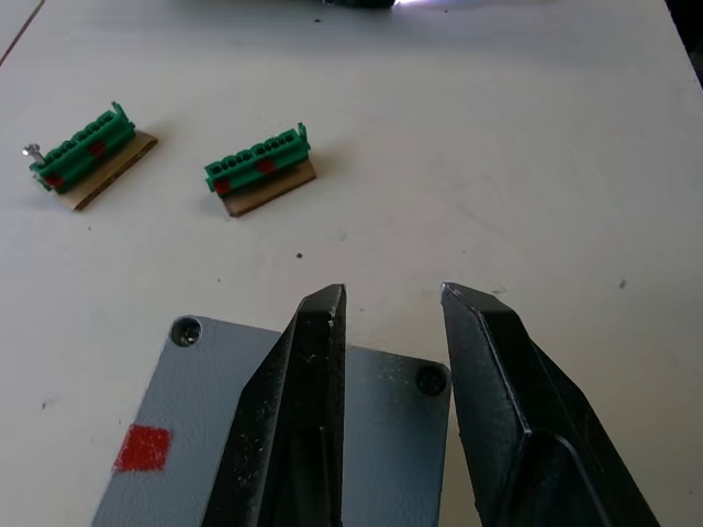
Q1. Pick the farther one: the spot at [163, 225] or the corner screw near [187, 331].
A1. spot at [163, 225]

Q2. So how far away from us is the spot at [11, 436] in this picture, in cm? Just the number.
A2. 14.8

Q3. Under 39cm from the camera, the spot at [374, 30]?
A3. yes

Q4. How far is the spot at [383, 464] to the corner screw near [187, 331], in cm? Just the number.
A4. 5.9

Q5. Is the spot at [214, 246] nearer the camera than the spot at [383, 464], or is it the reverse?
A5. spot at [383, 464]

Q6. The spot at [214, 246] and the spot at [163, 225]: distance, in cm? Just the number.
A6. 2.7

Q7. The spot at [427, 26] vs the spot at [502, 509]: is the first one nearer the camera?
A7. no

